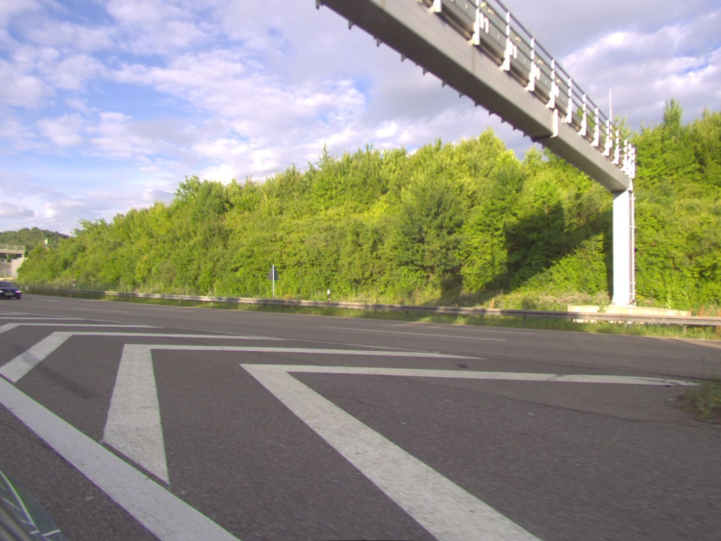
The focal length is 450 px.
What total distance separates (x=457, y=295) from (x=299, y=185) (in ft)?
105

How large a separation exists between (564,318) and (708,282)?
27.1ft

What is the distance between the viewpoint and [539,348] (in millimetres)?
10144

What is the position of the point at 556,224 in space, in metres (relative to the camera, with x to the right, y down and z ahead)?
(11.05, -2.50, 25.02)

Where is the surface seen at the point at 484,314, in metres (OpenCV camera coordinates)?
(5.74, 1.95, 20.68)

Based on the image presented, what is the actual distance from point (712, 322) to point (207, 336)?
1742 cm

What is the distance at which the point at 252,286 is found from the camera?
3569cm

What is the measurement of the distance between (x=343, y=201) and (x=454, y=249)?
18.6m

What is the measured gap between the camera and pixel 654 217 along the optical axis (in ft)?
77.6

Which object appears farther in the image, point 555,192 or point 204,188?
point 204,188

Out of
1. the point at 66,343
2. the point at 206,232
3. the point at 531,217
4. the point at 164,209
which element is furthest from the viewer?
the point at 164,209

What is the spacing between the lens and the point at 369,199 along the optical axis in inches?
1702

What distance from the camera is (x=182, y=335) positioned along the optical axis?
12376mm

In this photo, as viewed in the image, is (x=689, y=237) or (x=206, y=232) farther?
(x=206, y=232)

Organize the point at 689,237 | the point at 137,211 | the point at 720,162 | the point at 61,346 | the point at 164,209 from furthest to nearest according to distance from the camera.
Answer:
the point at 137,211 → the point at 164,209 → the point at 720,162 → the point at 689,237 → the point at 61,346

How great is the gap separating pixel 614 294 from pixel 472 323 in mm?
8099

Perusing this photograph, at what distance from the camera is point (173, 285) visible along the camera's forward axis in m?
43.2

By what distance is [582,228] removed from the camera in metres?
26.0

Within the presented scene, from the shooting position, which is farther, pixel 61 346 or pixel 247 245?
pixel 247 245

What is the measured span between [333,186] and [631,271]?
3014 centimetres

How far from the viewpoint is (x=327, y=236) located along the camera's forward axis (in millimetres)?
33747

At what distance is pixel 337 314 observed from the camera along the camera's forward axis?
25134mm

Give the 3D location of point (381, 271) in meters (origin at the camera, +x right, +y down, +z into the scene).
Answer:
(1.43, 0.07, 30.11)
